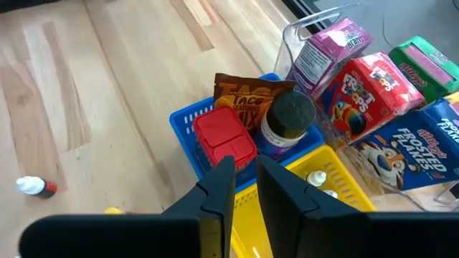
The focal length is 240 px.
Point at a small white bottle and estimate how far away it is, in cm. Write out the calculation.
Location: (316, 178)
Endpoints: (309, 174), (324, 181)
Size in pixels = √((324 - 309)² + (181 - 174)²) = 17 px
Actual size ≈ 1.9 cm
Depth = focal length · actual size / size in pixels = 240 · 1.9 / 17 = 26.8 cm
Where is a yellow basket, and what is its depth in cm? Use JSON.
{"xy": [249, 236], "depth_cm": 27.2}
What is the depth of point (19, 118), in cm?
30.6
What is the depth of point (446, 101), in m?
0.23
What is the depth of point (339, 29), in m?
0.26
